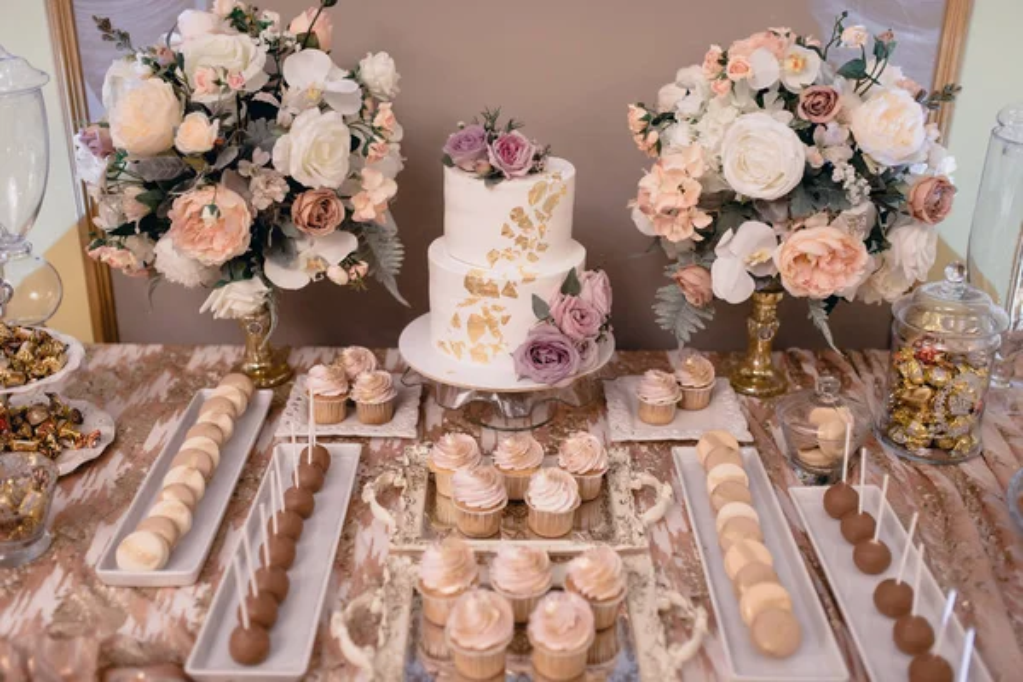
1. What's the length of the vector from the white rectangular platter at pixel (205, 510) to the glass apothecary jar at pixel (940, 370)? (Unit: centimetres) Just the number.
89.0
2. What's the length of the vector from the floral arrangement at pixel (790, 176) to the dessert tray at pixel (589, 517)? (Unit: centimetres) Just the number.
46.1
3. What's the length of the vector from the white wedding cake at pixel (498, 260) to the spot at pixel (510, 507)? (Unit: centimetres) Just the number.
30.5
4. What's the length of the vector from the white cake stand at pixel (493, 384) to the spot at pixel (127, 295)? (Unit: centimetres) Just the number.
68.6
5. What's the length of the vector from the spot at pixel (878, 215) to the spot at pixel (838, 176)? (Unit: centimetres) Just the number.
10.2
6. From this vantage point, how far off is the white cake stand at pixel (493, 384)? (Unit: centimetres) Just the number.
189.6
